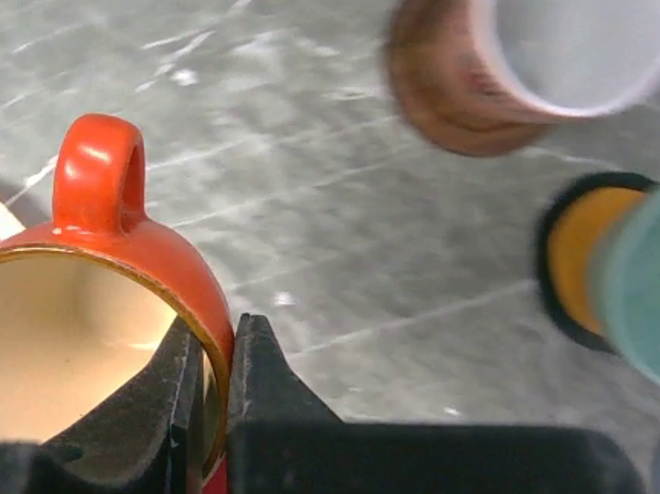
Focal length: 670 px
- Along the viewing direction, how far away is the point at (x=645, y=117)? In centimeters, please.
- That's 32.8 centimeters.
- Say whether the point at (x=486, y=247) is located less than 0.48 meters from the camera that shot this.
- yes
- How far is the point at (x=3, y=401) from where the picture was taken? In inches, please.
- 5.3 inches, roughly.
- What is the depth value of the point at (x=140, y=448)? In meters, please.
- Roughly 0.072 meters.
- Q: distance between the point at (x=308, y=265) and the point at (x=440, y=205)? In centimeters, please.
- About 6.8 centimeters.
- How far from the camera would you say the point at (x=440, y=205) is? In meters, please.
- 0.319 meters from the camera.
